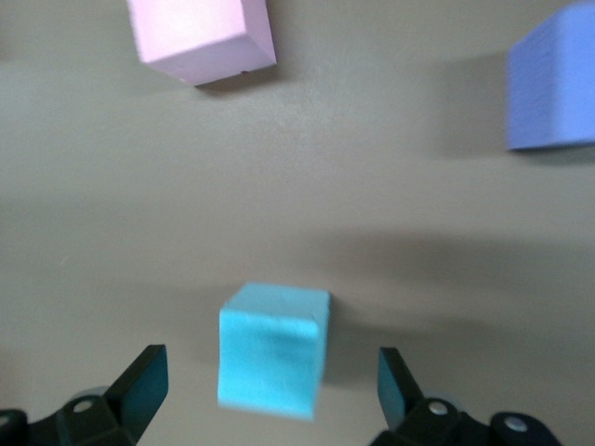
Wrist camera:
- measured depth of the blue block at (272, 349) (mm): 215
- pixel (125, 74) camera range (mm): 276
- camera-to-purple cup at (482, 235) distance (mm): not visible
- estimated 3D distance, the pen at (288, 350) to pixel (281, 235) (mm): pen not found
- camera range to pixel (138, 245) (mm): 293
